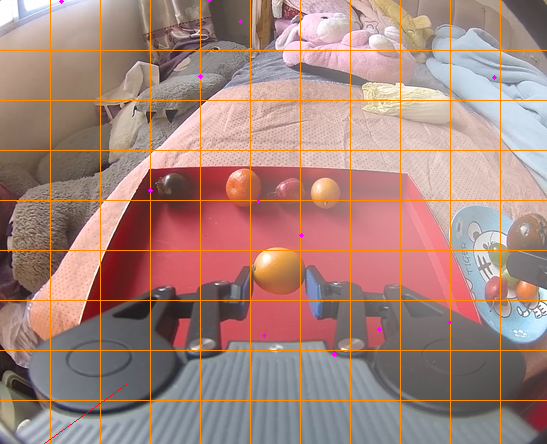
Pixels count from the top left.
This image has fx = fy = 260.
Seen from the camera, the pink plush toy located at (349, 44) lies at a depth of fifty-three centimetres.
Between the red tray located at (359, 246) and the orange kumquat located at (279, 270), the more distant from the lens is the red tray.
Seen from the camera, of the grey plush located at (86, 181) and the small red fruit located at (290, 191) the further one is the grey plush.
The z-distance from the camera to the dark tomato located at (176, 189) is twenty-seven centimetres.
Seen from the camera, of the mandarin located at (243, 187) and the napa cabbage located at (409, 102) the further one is the napa cabbage.
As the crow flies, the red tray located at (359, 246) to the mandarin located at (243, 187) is fourteen centimetres.
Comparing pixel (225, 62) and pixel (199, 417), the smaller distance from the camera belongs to pixel (199, 417).
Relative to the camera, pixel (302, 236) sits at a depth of twenty-six centimetres.
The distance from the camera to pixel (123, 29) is ninety-two centimetres.
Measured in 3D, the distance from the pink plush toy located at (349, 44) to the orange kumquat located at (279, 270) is sixty-two centimetres.
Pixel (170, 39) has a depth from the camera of one hundred fourteen centimetres.
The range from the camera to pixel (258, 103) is forty-six centimetres.
